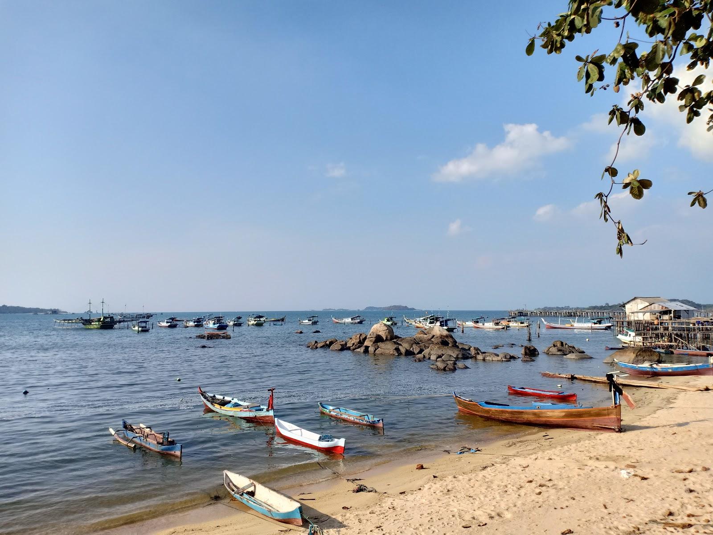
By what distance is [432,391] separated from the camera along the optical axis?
109 ft

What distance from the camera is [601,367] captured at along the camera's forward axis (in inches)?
1681

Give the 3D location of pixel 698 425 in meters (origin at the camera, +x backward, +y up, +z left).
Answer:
(-19.05, -7.15, -15.54)

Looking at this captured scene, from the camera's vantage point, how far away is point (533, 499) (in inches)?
466

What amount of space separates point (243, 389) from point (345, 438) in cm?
1581

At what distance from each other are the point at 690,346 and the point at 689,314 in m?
16.0

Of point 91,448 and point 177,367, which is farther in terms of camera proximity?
point 177,367

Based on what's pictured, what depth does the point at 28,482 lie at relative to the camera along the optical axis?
53.6ft

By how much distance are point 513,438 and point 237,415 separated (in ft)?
49.1

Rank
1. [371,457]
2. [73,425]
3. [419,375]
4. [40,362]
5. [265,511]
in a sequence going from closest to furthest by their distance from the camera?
[265,511] < [371,457] < [73,425] < [419,375] < [40,362]

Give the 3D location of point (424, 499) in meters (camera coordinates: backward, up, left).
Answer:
(-12.66, -7.00, -2.06)

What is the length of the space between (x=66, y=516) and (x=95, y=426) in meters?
11.2

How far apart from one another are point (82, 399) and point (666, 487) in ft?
114

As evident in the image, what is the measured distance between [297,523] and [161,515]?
16.1ft

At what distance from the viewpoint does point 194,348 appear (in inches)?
2677

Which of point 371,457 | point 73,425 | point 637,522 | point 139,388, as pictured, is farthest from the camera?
point 139,388

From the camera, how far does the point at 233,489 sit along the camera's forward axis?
1403 cm

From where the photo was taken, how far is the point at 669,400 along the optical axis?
83.5 ft

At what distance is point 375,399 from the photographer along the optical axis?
1190 inches

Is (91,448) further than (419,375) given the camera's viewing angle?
No

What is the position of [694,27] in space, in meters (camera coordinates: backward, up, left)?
(-4.16, 2.38, -3.35)

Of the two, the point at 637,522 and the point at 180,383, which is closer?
the point at 637,522

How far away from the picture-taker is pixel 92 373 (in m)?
42.9
